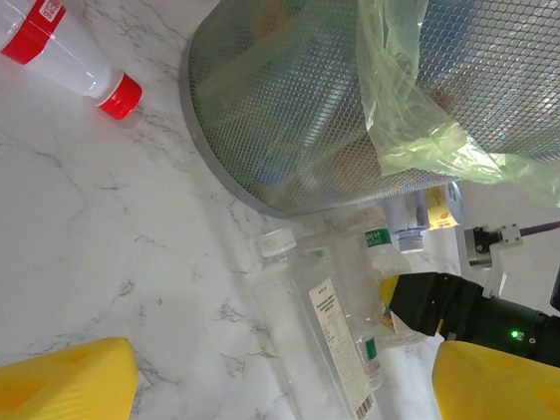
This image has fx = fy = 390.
(1) Robot, is the long bottle @ (327, 359) under 400 millimetres from your finger tips? Reply YES or NO.
Solution: YES
(2) Is the white label @ (340, 334) found on the right side of the jaws from the camera's view? Reply YES or NO.
Solution: YES
(3) What is the forward (approach-axis) distance from the jaw tips to the white label @ (340, 334)? Roughly is fine.
Solution: Around 182 millimetres forward.
